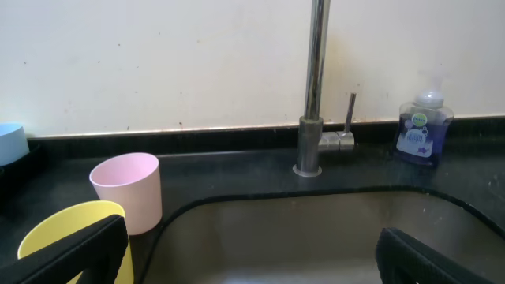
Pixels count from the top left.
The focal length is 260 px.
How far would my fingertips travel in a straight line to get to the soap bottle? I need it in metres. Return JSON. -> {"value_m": 0.442}
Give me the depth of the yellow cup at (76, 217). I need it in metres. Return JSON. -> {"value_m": 0.247}
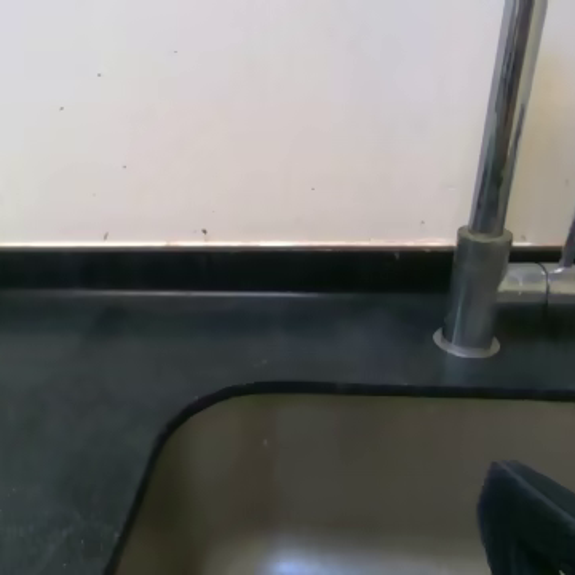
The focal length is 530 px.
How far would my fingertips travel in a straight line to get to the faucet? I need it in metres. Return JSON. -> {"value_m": 0.335}
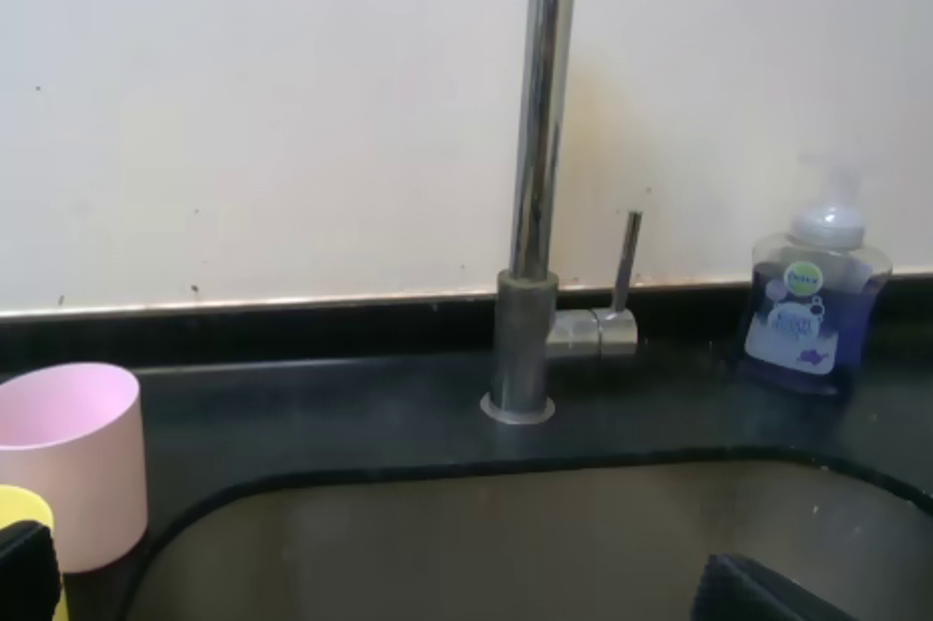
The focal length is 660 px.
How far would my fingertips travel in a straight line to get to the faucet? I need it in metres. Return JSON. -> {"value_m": 0.321}
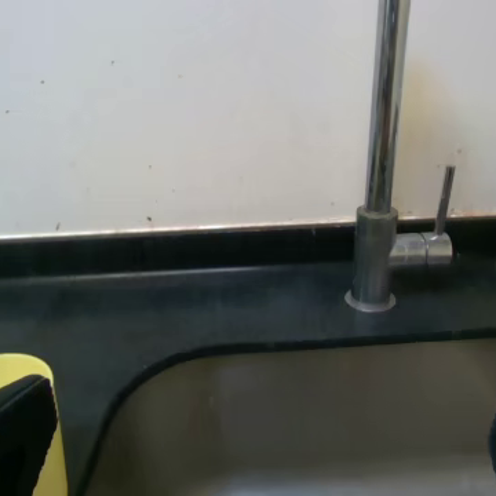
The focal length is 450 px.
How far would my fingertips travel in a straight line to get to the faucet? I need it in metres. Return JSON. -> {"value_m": 0.321}
